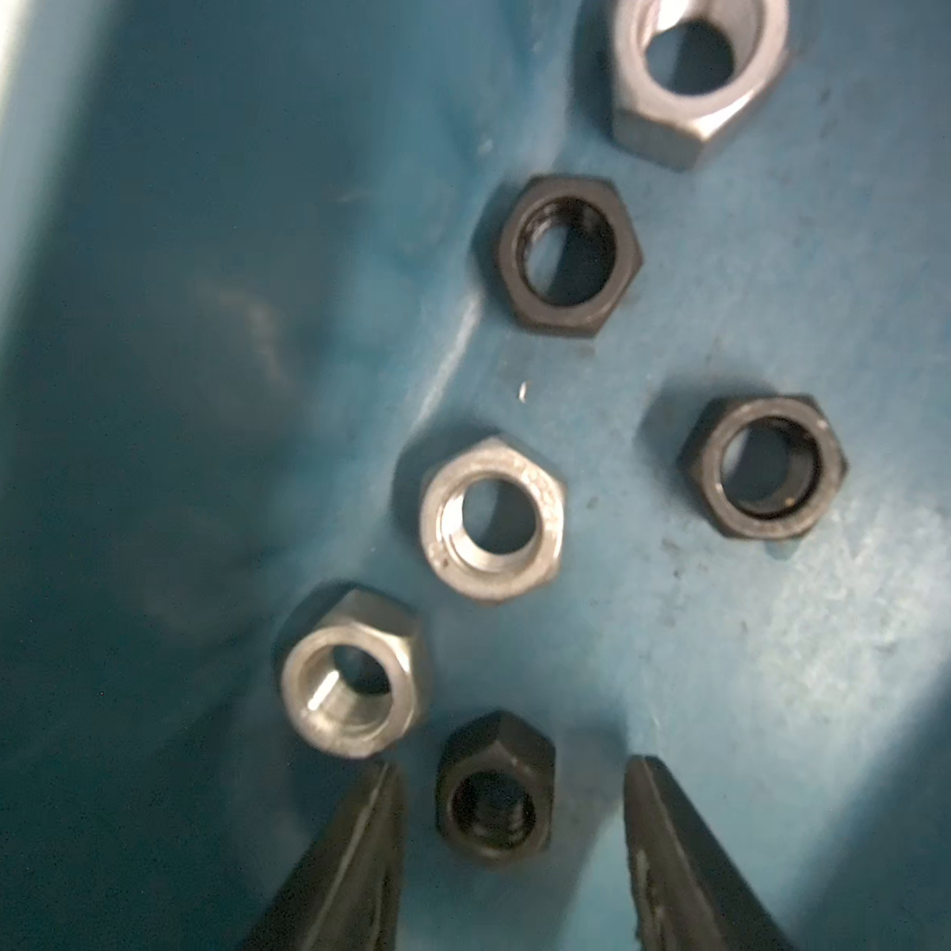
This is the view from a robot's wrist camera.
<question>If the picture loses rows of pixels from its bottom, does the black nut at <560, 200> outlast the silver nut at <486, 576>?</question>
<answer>yes</answer>
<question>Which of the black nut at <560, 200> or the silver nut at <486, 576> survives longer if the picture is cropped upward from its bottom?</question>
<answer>the black nut</answer>
